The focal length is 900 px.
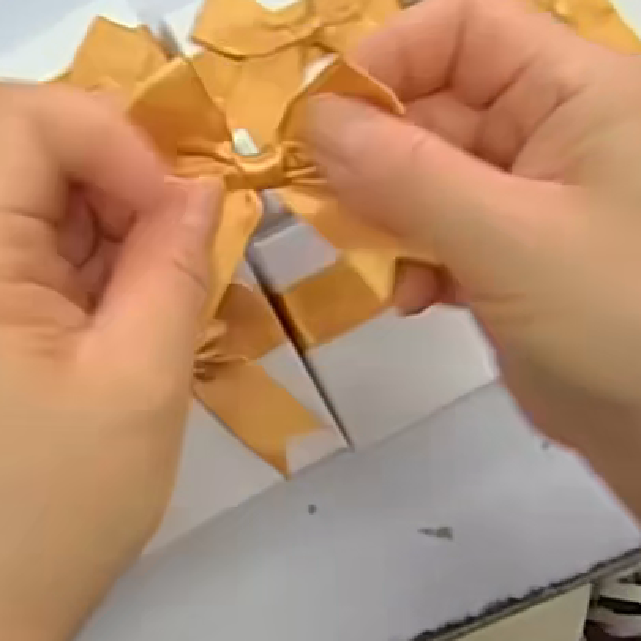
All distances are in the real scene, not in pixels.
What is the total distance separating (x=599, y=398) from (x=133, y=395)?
8.9 centimetres

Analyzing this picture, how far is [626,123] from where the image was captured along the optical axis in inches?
7.15

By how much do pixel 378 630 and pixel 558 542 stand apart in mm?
66

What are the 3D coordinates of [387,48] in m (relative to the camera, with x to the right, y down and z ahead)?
(0.014, -0.058, 0.195)

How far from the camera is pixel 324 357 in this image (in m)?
0.27

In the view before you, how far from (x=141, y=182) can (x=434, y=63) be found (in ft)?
0.23

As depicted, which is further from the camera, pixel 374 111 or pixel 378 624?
pixel 378 624

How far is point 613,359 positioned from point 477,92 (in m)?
0.06

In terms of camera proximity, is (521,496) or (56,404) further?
(521,496)

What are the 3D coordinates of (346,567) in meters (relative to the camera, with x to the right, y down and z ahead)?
(0.008, 0.079, 0.291)

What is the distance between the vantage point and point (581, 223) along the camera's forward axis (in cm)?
17.6

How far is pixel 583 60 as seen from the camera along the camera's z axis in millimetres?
186

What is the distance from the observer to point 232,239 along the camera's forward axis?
0.653 ft

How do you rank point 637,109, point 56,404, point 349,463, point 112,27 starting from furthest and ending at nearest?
point 349,463 → point 112,27 → point 637,109 → point 56,404

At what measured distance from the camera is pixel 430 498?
0.976ft

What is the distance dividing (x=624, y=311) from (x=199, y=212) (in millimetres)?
86

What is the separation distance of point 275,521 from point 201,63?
145mm

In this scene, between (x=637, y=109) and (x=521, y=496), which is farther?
(x=521, y=496)

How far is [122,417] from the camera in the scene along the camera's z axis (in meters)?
0.16

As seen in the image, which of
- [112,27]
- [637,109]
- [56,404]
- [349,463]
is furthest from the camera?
[349,463]

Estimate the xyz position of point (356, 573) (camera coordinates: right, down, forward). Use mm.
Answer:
(11, 81, 291)

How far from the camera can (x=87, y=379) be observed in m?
0.16

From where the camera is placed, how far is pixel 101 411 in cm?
15.6
